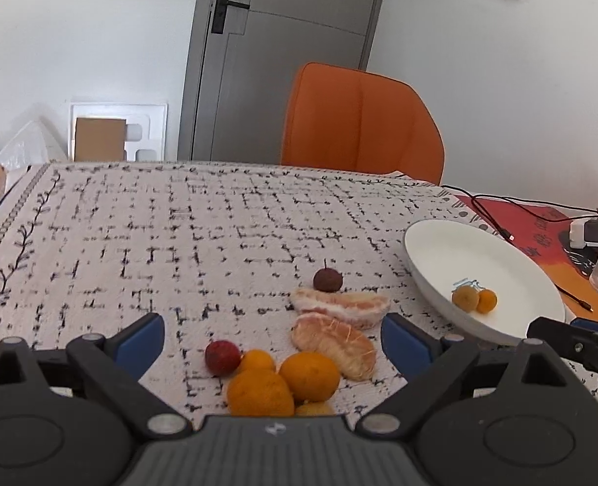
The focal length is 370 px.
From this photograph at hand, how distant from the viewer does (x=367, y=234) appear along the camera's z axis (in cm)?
43.4

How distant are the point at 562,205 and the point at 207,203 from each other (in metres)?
0.946

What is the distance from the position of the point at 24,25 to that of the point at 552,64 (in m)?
2.029

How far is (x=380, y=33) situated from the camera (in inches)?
62.36

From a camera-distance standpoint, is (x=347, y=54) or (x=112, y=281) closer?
(x=112, y=281)

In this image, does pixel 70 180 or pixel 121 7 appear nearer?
pixel 70 180

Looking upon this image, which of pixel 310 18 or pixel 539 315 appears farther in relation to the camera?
pixel 310 18

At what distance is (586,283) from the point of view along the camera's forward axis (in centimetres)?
48.9

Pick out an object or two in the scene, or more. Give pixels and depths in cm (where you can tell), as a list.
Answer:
- grey door [292,1]: 143.3 cm
- patterned white tablecloth [161,237]: 34.1 cm
- small red round fruit [222,358]: 22.4 cm
- largest mandarin [260,393]: 18.9 cm
- stem [325,263]
- orange upholstered chair [361,123]: 88.9 cm

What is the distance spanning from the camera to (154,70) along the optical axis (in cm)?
141.9

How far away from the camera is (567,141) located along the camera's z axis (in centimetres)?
79.0

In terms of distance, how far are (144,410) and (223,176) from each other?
0.454m

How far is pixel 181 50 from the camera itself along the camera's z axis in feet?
4.627

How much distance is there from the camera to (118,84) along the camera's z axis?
1.392 meters

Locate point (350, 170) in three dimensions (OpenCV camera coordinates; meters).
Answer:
(0.130, -0.182, 0.903)

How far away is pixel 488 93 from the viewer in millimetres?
1048

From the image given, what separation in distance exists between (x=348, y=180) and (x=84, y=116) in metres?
1.413

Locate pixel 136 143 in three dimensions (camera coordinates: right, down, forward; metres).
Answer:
(-0.757, -0.467, 1.547)
